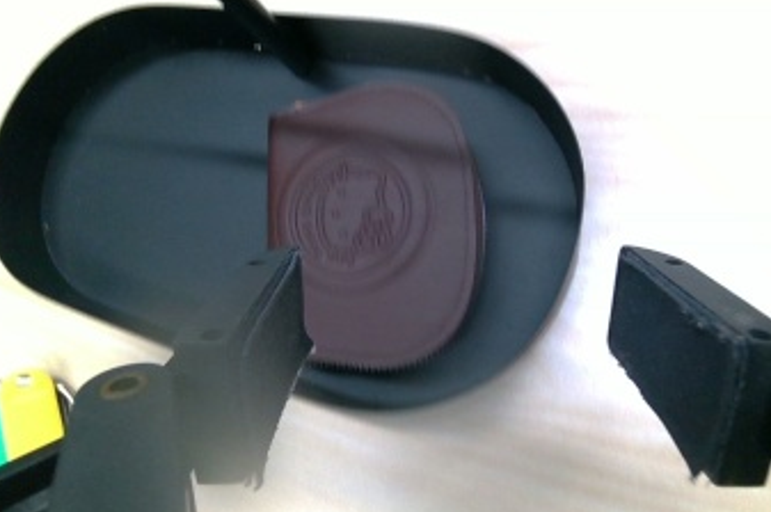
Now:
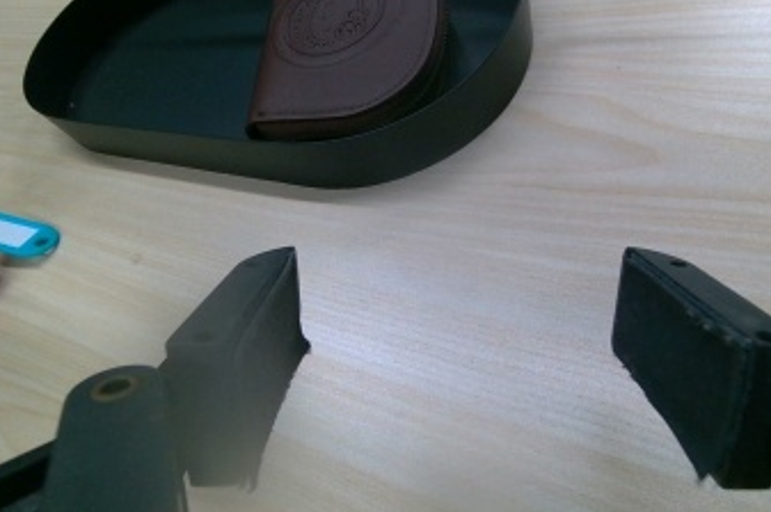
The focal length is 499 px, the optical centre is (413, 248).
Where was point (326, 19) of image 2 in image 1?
[340, 217]
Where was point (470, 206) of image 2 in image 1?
[517, 456]
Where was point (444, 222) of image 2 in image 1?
[491, 472]
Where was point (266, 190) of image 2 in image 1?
[293, 394]
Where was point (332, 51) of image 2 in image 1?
[354, 271]
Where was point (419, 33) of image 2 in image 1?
[456, 261]
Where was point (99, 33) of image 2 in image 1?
[55, 122]
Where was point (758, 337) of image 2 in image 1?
on the gripper
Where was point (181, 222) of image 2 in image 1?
hidden
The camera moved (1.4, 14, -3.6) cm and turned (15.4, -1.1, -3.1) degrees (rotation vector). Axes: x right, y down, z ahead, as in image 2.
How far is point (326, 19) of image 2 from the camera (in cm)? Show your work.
In image 1: (340, 217)
Lens distortion: small
Corrected for the turn = (340, 217) rotated by (-15.4, 1.1, 3.1) degrees = (347, 349)
Shift in y = 349 - 19 = 330 px
Pixels from centre = 349 - 248 = 101 px
Depth = (focal length * move down - pixels from centre * move ahead) / shift = (499 * 14 - 101 * (-3.6)) / 330 = (6986 - (-363.6)) / 330 = 7349.6 / 330 = 22.3 cm
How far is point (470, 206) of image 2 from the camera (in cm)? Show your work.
In image 1: (517, 456)
Lens distortion: small
Corrected for the turn = (517, 456) rotated by (-15.4, 1.1, 3.1) degrees = (529, 647)
Shift in y = 647 - 206 = 441 px
Pixels from centre = 647 - 248 = 399 px
Depth = (focal length * move down - pixels from centre * move ahead) / shift = (499 * 14 - 399 * (-3.6)) / 441 = (6986 - (-1436.4)) / 441 = 8422.4 / 441 = 19.1 cm
